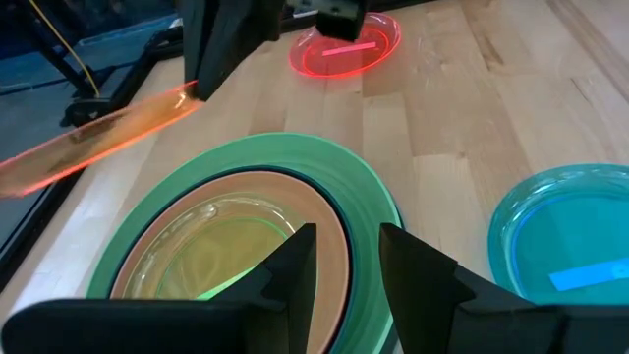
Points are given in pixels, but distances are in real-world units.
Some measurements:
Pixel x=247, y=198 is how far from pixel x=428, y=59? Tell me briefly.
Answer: 27.6 centimetres
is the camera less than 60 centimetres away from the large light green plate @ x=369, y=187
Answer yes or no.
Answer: Yes.
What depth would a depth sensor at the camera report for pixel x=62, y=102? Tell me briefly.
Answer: Roughly 269.7 centimetres.
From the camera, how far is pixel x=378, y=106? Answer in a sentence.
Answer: Its depth is about 35.6 centimetres.
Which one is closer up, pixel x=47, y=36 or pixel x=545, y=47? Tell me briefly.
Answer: Pixel x=545, y=47.
